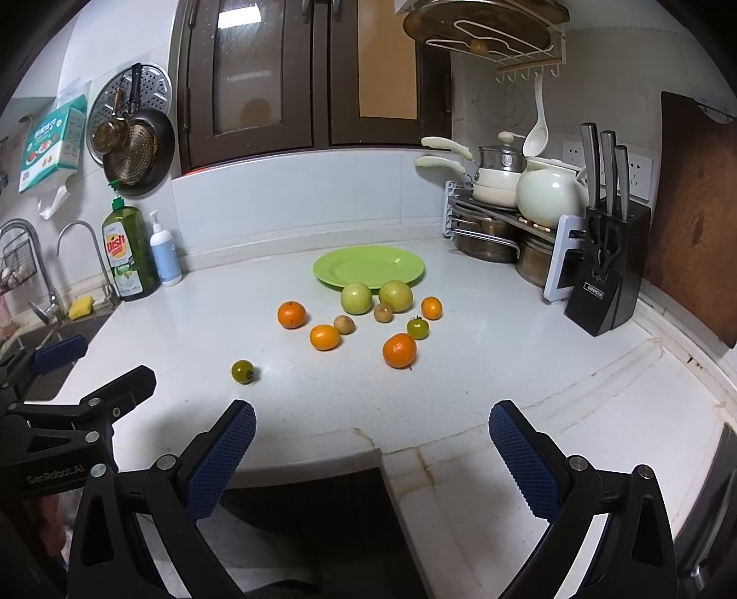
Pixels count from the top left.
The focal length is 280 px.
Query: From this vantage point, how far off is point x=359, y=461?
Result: The depth is 9.4 inches.
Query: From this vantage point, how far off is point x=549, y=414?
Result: The depth is 10.1 inches.
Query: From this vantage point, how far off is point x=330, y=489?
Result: The depth is 9.0 inches.
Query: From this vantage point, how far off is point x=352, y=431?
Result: The depth is 10.1 inches.
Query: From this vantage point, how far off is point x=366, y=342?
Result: The depth is 14.9 inches.
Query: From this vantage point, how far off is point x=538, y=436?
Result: The depth is 3.1 inches.
